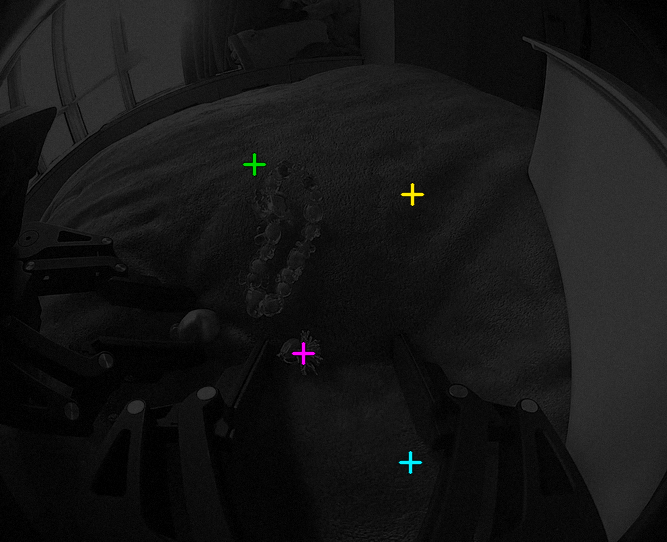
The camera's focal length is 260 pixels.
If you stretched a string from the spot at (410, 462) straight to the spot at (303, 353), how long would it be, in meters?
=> 0.060 metres
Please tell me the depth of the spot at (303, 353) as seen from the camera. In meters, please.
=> 0.100 metres
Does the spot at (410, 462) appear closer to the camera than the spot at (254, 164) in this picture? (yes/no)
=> Yes
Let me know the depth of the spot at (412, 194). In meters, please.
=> 0.145 metres
